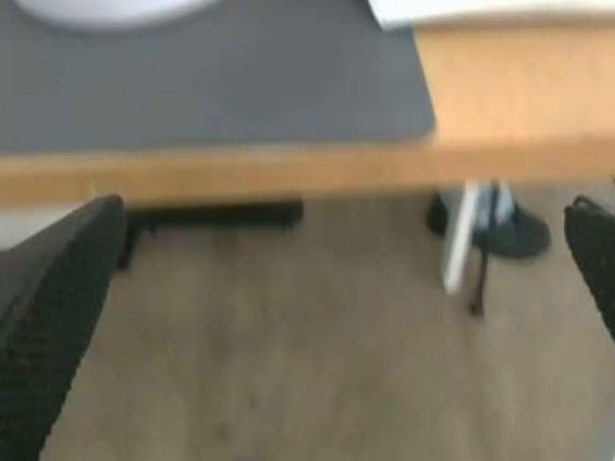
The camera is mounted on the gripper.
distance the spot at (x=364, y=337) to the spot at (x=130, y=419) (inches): 20.2
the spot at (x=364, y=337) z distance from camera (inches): 47.0
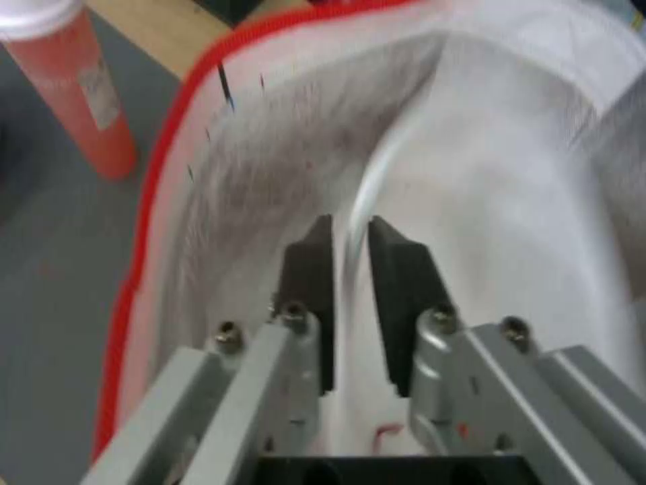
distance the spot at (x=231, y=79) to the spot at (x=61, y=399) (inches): 14.0
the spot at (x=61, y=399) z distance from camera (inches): 13.6
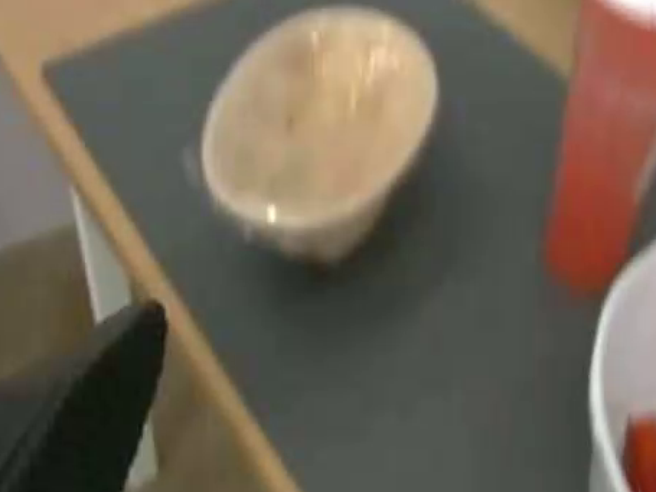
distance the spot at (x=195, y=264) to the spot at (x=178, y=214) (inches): 1.8
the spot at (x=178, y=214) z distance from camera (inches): 21.6
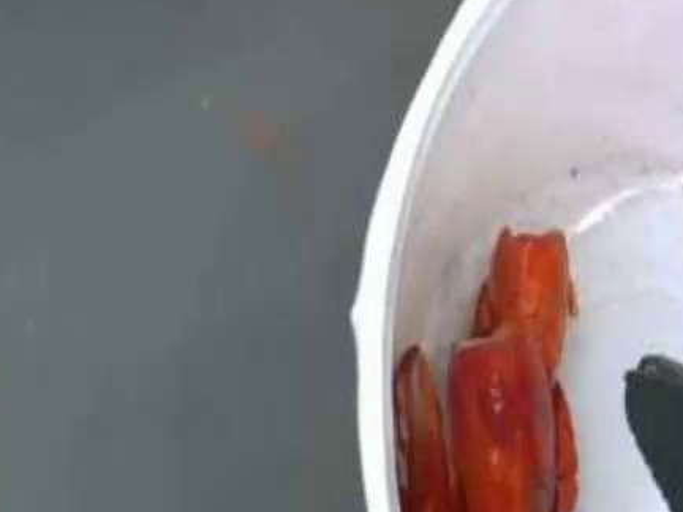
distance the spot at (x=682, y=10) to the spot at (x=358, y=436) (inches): 5.2
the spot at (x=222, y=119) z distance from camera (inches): 10.8
